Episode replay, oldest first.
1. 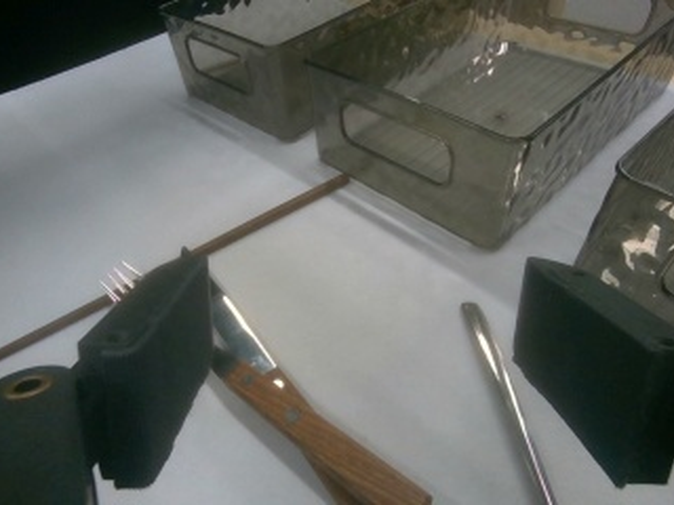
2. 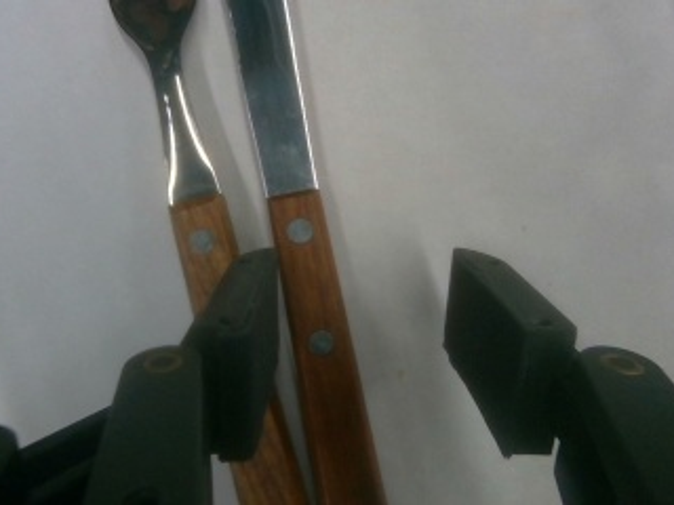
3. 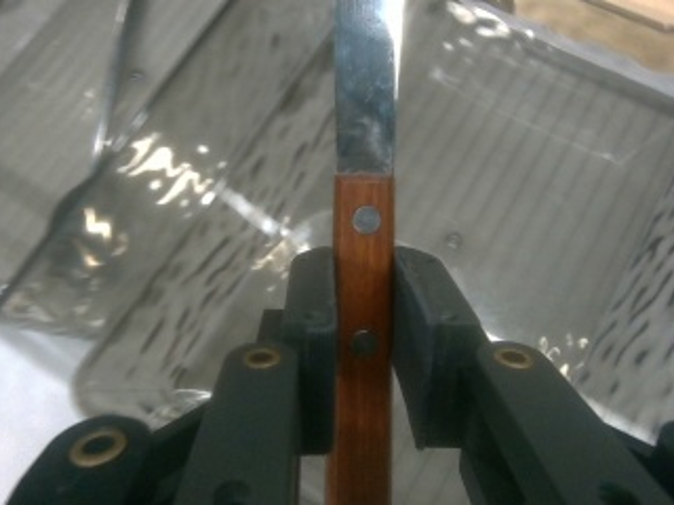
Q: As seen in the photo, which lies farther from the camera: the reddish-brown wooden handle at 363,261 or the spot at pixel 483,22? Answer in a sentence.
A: Measured from the camera, the farther of the reddish-brown wooden handle at 363,261 and the spot at pixel 483,22 is the spot at pixel 483,22.
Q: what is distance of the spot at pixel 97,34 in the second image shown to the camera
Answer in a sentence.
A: The camera is separated from the spot at pixel 97,34 in the second image shown by 0.119 m.
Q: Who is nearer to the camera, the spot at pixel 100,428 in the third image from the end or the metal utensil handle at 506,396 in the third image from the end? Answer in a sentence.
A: Comparing the spot at pixel 100,428 in the third image from the end with the metal utensil handle at 506,396 in the third image from the end, the nearer to the camera is the spot at pixel 100,428 in the third image from the end.
